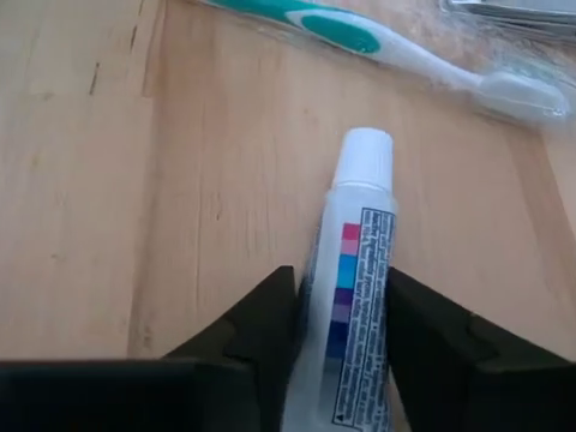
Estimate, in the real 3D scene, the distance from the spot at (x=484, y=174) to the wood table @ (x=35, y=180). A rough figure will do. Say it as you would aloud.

six inches

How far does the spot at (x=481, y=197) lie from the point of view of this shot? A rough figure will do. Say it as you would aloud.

five inches

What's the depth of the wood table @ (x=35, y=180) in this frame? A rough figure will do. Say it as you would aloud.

five inches

